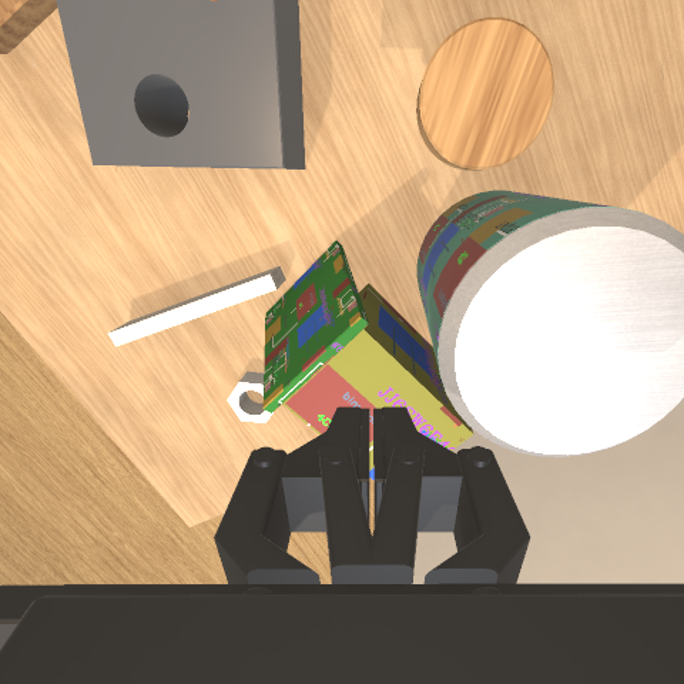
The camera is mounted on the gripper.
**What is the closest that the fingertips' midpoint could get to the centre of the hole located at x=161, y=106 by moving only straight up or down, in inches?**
Roughly 4.7 inches.

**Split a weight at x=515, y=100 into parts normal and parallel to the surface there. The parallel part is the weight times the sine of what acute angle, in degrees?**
Roughly 0 deg.

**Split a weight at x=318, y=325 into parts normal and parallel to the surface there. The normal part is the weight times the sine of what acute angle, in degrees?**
Roughly 19 deg.

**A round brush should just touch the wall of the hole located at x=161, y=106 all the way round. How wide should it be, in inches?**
Roughly 0.8 inches.

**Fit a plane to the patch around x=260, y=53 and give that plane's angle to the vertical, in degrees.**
Roughly 90 deg.

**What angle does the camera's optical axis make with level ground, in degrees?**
Roughly 67 deg.

